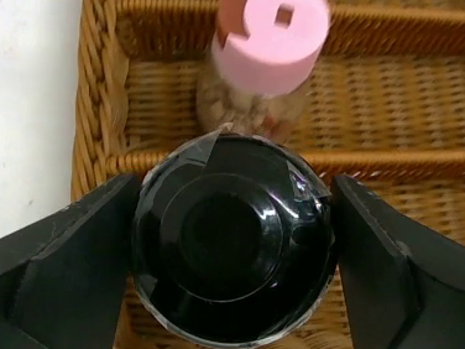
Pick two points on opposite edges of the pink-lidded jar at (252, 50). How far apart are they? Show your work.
Real size ~ 4.5 cm
Opposite edges: (213, 39), (313, 67)
Size in pixels = sqrt((313 - 213)**2 + (67 - 39)**2) = 104 px
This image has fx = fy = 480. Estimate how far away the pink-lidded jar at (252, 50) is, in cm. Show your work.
Distance from the camera = focal length * real size / size in pixels = 480 * 4.5 / 104 = 20.8 cm
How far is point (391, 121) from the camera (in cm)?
31.3
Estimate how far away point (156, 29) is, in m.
0.271
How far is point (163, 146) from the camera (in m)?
0.290
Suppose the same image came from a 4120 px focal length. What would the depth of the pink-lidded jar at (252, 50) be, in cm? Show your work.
Distance from the camera = focal length * real size / size in pixels = 4120 * 4.5 / 104 = 178.3 cm
